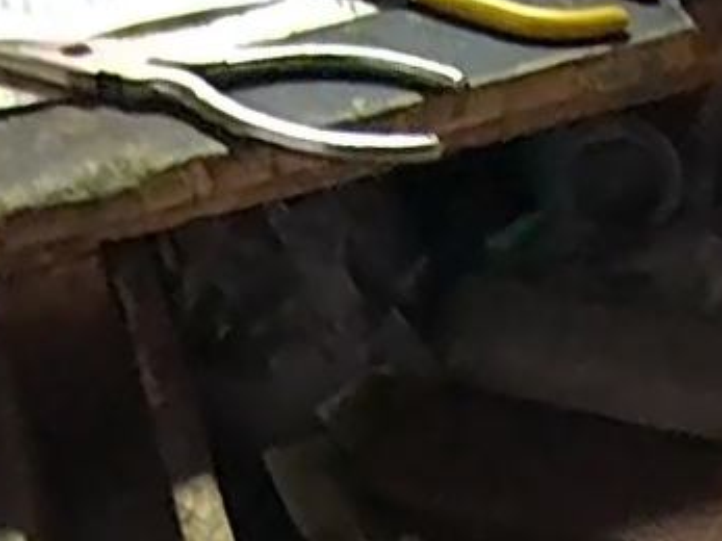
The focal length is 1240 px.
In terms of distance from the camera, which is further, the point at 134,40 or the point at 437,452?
the point at 437,452

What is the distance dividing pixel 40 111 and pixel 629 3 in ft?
0.60

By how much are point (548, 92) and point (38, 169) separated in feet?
0.49

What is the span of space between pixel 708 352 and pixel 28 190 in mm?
269

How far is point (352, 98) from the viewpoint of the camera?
359 mm

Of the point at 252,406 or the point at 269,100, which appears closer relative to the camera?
the point at 269,100

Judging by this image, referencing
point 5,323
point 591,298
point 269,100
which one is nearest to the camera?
point 269,100

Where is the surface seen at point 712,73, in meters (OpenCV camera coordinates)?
(0.136, -0.076, 0.471)

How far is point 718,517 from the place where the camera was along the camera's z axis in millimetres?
430

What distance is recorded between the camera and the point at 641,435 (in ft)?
1.48

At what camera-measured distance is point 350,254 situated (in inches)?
18.82

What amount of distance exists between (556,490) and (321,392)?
0.09 metres

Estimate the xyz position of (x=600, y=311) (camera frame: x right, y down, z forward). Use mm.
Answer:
(96, 16, 491)

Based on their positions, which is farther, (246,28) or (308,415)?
(308,415)

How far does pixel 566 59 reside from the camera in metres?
0.37

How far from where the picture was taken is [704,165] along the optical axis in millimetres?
540

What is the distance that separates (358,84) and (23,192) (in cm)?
9.8

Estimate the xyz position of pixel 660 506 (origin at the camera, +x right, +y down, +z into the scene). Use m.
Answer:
(0.106, 0.084, 0.433)

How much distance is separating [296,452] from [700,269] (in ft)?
0.60

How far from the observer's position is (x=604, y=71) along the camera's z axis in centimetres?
37.7

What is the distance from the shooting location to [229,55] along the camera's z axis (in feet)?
1.23

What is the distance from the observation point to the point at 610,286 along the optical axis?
0.50 m

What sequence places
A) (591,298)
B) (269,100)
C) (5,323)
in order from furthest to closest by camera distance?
(591,298), (5,323), (269,100)
